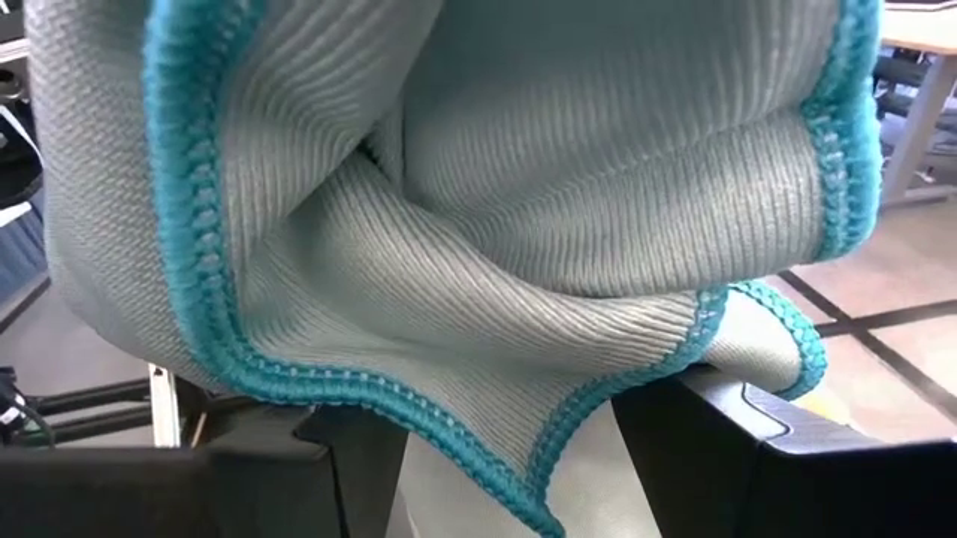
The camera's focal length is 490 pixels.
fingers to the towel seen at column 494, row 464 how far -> 1.2 in
